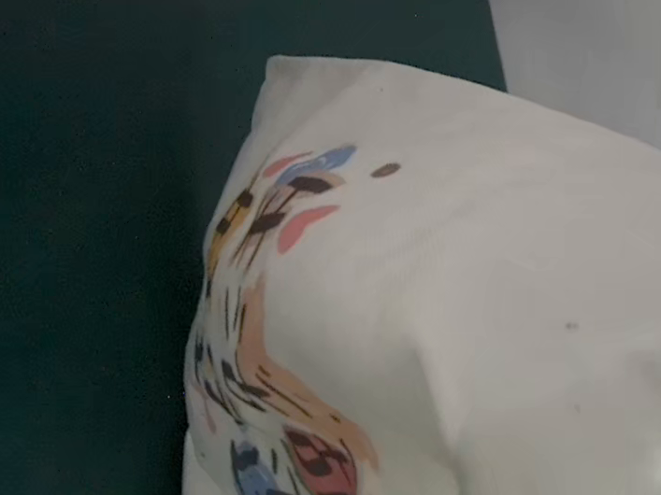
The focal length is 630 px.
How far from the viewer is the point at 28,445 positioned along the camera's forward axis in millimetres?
332

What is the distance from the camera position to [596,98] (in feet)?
2.27

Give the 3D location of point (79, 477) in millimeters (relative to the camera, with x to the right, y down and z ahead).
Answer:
(-108, 98, 344)

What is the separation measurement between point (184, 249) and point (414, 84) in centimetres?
19.3

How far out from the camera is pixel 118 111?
0.38 m

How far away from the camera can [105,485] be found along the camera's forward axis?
1.149ft

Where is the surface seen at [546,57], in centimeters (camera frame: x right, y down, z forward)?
(26.9, -22.3, 73.2)

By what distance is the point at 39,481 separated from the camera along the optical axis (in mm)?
333

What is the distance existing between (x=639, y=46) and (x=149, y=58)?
1.749ft

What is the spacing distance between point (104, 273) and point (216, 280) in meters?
0.15

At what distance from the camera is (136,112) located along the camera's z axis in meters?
0.38

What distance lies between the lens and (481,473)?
10.1 cm

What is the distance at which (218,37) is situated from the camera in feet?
1.40

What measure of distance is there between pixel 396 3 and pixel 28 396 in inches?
16.05

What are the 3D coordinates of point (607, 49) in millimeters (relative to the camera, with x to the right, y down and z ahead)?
(326, -220, 676)

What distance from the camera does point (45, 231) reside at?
346 mm

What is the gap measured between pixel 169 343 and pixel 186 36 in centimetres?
17.1
